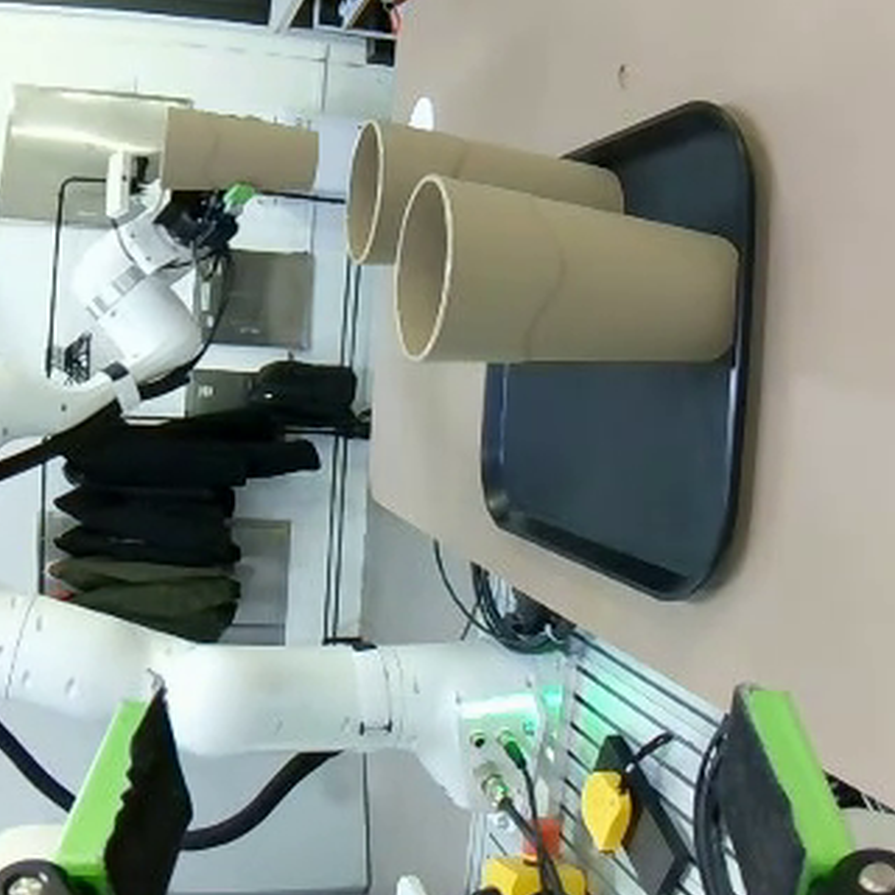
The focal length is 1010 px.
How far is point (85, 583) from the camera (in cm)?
379.9
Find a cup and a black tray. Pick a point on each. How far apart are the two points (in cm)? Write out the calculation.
Cup: at (510, 275), depth ≈ 43.2 cm
Black tray: at (608, 457), depth ≈ 61.7 cm
Difference across the image ≈ 11.2 cm
Depth difference = 61.7 − 43.2 = 18.5 cm
Straight-line distance = √(difference across the image² + depth difference²) = √(11.2² + 18.5²) = 21.6 cm
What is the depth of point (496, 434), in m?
0.786
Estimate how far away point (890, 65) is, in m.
0.376
